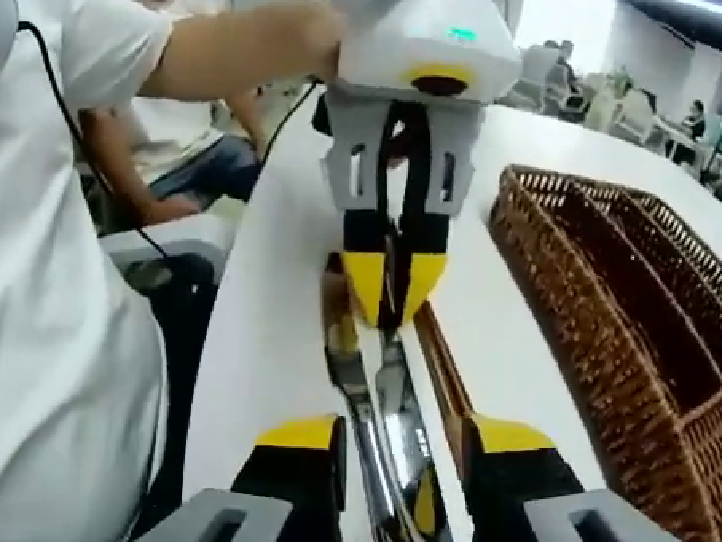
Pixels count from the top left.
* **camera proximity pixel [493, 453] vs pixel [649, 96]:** Pixel [493, 453]
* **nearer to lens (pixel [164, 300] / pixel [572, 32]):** Pixel [164, 300]
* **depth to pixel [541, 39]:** 2.84 m
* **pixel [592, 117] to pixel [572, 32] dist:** 1.34 m
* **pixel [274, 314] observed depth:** 0.20 m
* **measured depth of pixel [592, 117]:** 2.60 m
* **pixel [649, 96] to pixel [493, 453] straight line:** 3.71 m
